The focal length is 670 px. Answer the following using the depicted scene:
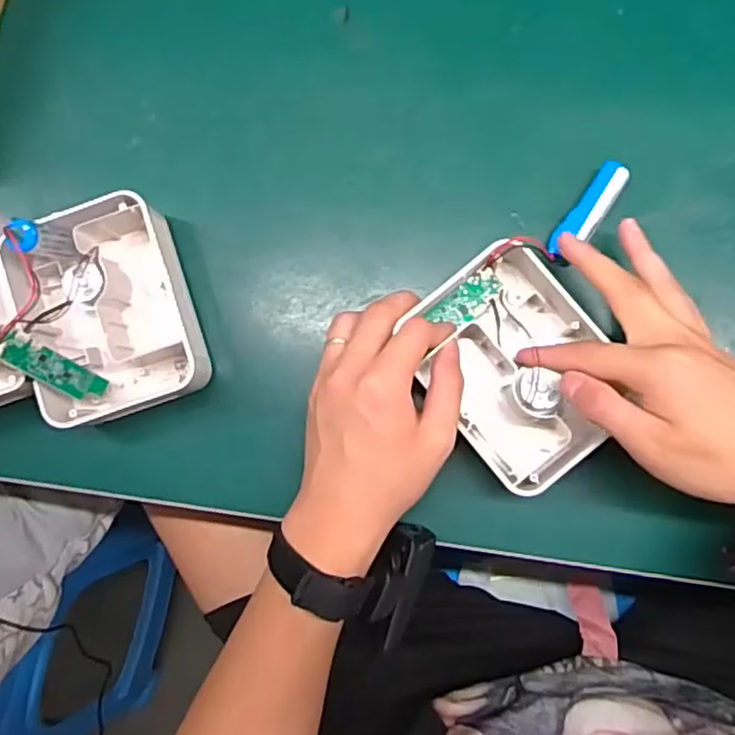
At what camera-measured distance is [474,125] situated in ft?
1.448

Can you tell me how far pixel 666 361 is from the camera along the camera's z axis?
338 mm

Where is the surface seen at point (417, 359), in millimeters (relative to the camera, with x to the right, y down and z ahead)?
(28, -4, 372)

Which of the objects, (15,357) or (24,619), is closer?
(15,357)

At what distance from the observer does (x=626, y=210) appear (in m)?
0.425

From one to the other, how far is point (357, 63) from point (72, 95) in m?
0.197

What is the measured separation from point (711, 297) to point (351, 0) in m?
0.306

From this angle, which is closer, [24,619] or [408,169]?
[408,169]

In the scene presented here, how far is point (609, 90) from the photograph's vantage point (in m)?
0.435

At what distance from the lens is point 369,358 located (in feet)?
1.207

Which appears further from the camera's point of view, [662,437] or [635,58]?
[635,58]

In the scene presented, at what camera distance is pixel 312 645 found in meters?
0.382

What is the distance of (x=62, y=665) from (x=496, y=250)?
1.043 meters

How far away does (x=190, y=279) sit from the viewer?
17.41 inches

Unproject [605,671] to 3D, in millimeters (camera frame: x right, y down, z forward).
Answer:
(167, 214, 471)

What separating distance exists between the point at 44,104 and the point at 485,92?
0.301m

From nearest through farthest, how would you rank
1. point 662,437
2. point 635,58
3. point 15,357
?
point 662,437, point 15,357, point 635,58

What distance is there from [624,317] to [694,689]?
252 mm

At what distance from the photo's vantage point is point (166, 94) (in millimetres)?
461

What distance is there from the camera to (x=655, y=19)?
435 mm

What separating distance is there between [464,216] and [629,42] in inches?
6.17

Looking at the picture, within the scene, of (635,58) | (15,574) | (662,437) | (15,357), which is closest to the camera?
(662,437)

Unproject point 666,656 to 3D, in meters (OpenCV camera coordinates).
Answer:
(0.273, 0.263, 0.610)
